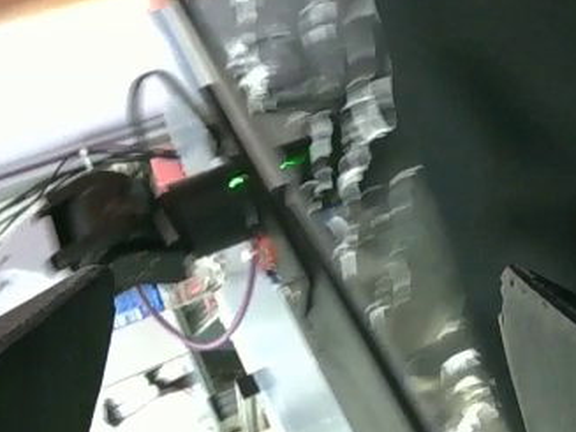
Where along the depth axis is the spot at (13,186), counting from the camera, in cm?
85.3
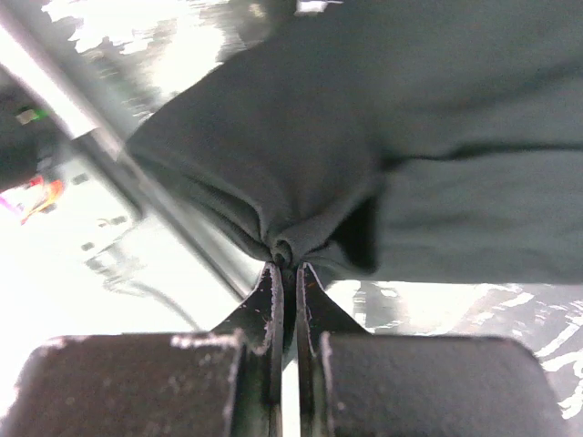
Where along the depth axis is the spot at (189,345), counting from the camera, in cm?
3.4
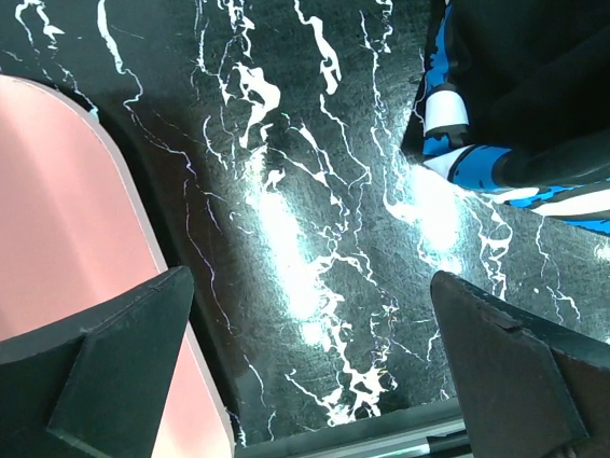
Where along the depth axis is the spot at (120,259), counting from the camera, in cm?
30.7
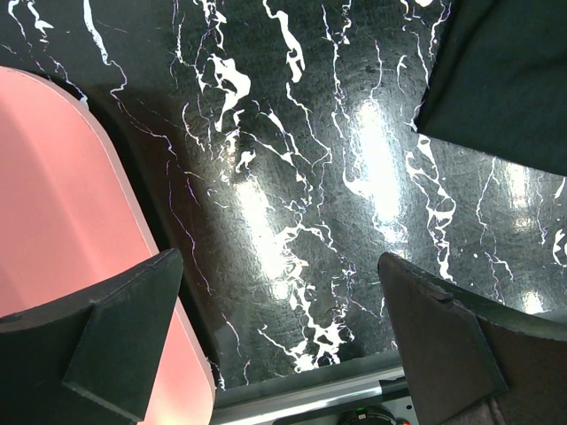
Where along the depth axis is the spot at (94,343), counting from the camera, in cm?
8.2
